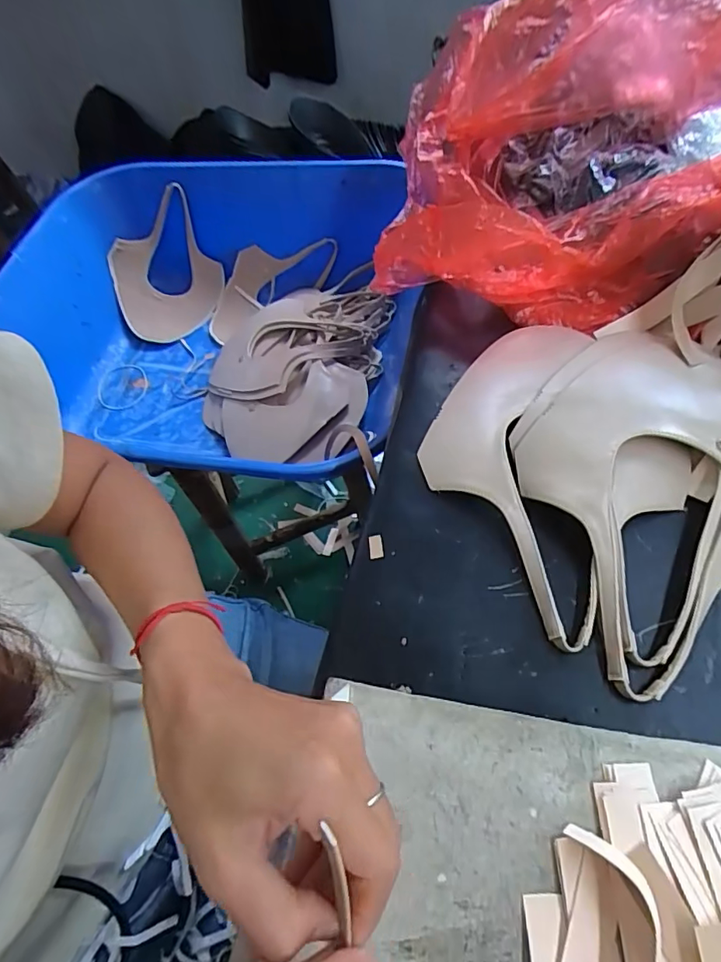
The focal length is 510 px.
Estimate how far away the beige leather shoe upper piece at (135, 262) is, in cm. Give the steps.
Opposite edges: (176, 183), (155, 344)
Actual size ≈ 26.5 cm
Apparent size = √((176 - 155)² + (344 - 183)²) = 162 px
Distance = focal length × actual size / apparent size = 510 × 26.5 / 162 = 83.4 cm
